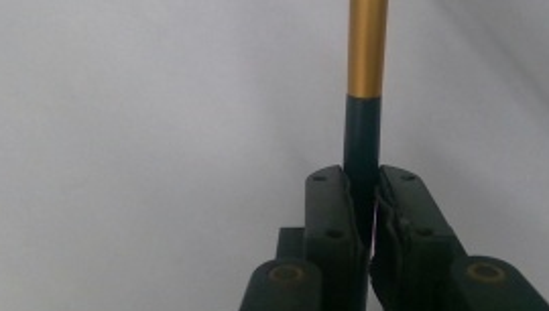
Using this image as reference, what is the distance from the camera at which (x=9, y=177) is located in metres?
0.16

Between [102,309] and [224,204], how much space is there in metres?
0.06

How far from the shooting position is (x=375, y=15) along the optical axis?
0.07m

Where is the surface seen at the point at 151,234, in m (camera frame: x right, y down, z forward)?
(-0.040, 0.026, 0.150)

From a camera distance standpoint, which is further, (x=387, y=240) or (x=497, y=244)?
(x=497, y=244)

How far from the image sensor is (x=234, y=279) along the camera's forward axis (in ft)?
0.48

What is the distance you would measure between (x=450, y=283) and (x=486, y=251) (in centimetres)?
8.0

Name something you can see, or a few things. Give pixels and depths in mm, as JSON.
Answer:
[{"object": "brush", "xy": [364, 84], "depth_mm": 78}]

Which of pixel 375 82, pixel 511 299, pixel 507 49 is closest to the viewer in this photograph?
pixel 511 299

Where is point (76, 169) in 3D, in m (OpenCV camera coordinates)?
(-0.065, 0.005, 0.153)

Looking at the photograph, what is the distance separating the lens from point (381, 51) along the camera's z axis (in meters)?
0.08

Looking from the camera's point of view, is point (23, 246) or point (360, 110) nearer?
point (360, 110)

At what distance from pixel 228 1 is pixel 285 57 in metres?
0.03

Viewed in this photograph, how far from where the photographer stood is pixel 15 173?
157 mm

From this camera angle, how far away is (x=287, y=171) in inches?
5.58

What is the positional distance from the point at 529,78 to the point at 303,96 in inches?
2.74

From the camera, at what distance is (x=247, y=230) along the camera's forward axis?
0.14 meters

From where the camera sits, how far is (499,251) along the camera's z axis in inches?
5.18
